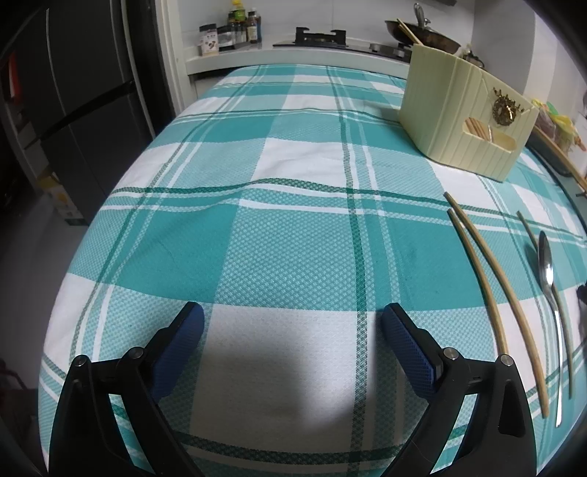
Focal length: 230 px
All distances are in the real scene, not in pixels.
pixel (383,295) to pixel (428,203) dist = 99 millimetres
line length pixel (131,217) to pixel (401,296) = 206 millimetres
nearer of pixel (259,59) and pixel (439,253) = pixel (439,253)
pixel (131,217) depth from viewpoint = 154 millimetres
closer to camera (pixel (383,295) vs pixel (428,203)) = pixel (383,295)
depth reading for pixel (401,296) = 117 millimetres
pixel (140,262) depth from viewpoint = 128 millimetres
